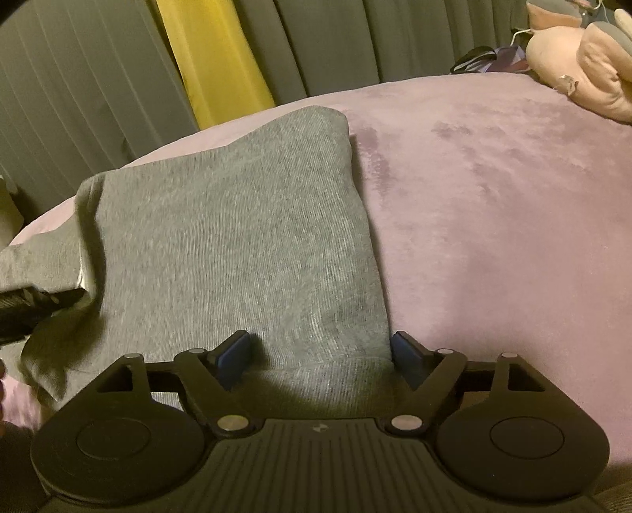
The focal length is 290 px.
From the camera's point of view, is the spot at pixel (441, 298) more than 110 millimetres away?
=> Yes
Work out whether the spot at pixel (474, 228) or the spot at pixel (415, 169) is the more distant one.
=> The spot at pixel (415, 169)
quick check: the spot at pixel (178, 97) or the spot at pixel (317, 116) closer to cam?
=> The spot at pixel (317, 116)
Camera distance of the spot at pixel (496, 140)? A rough figure will do. Spell it out.
=> Two hundred twenty-three millimetres
For this image, determine the depth of the spot at pixel (316, 370). A rough figure will do. Spell it out.
=> One hundred eighteen millimetres
